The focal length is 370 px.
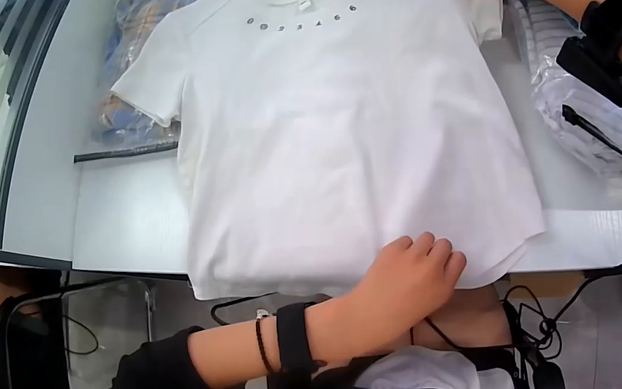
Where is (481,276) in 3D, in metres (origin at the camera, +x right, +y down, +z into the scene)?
(0.172, 0.080, 0.339)

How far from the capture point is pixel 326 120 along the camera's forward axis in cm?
40.6

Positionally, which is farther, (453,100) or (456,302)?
(456,302)

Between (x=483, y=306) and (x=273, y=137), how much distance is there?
1.262 feet

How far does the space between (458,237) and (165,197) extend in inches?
13.49

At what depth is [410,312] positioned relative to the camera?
0.27 m

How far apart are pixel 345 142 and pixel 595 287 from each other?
39.59 inches

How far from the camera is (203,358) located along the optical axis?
26.5 centimetres

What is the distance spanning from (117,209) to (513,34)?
529 millimetres

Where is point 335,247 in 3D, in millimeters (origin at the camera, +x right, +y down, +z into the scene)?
(25, 53, 370)

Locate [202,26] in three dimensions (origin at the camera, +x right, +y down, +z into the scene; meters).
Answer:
(-0.143, -0.223, 0.439)

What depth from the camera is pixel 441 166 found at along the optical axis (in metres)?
0.36

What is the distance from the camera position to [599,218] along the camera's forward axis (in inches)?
12.39

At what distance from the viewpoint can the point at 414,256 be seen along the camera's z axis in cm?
29.0

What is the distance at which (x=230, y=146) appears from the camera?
1.315 feet

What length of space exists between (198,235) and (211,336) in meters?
0.14

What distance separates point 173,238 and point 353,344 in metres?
0.28

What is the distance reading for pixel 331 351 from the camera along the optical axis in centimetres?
26.1

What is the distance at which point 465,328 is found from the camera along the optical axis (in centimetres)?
47.9
